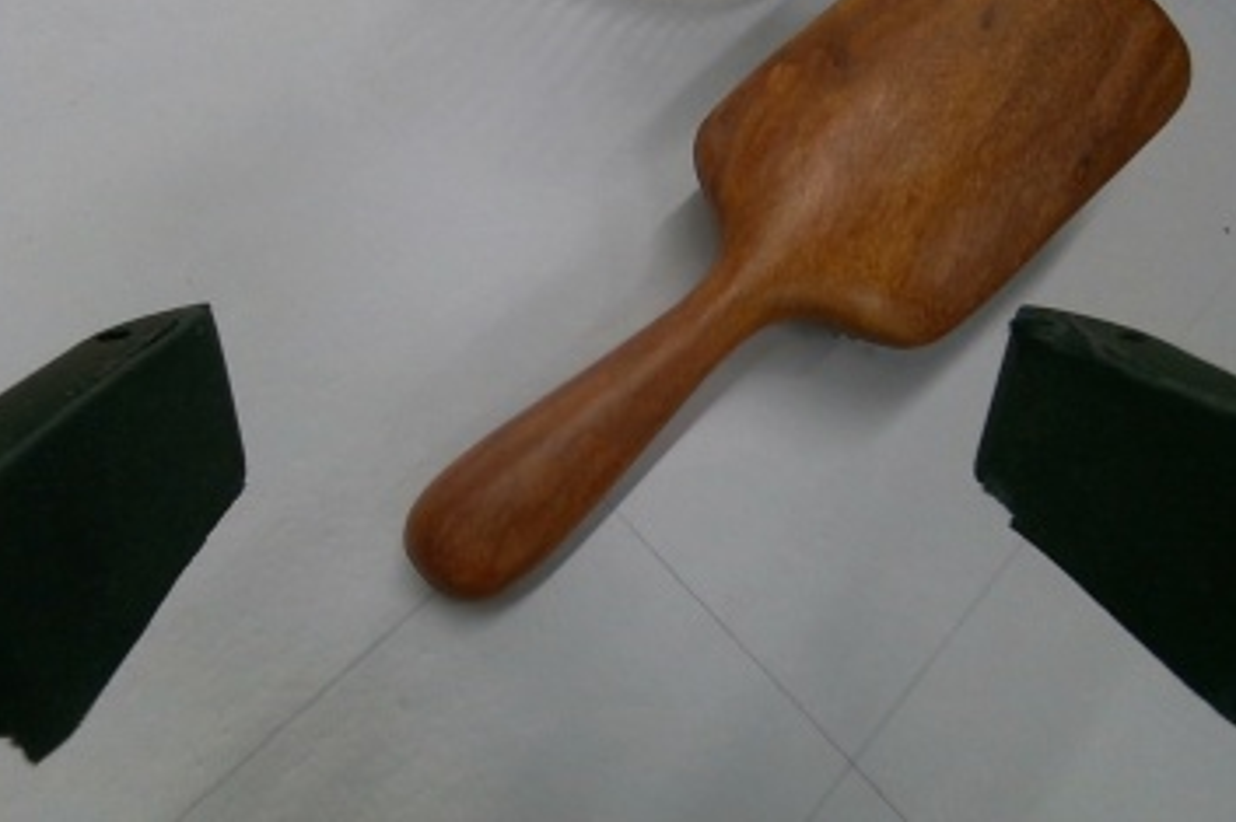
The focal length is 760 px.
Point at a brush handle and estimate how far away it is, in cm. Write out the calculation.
Position in the image: (498, 512)
Endpoints: (429, 579), (729, 280)
Size in pixels = sqrt((729 - 429)**2 + (579 - 280)**2) = 424 px
Physical size ~ 9.7 cm
Depth = focal length * physical size / size in pixels = 760 * 9.7 / 424 = 17.4 cm
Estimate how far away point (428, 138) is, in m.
0.217
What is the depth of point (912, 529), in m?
0.194
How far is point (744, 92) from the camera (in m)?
0.194
